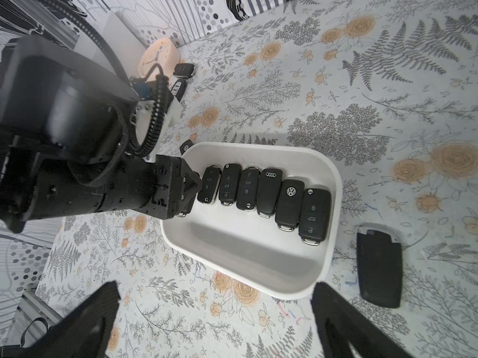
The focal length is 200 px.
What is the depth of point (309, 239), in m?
0.258
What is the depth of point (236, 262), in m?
0.305
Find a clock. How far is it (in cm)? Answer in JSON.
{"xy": [162, 52], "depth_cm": 56.1}
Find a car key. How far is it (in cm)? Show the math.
Position in the image: (272, 175)
Edge pixels: (263, 216), (273, 168)
Size in the image = √((273 − 263)² + (216 − 168)²) = 49 px
Real size ≈ 6.9 cm
Depth = focal length × real size ÷ size in the image = 200 × 6.9 ÷ 49 = 28.2 cm
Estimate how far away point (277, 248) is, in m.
0.284
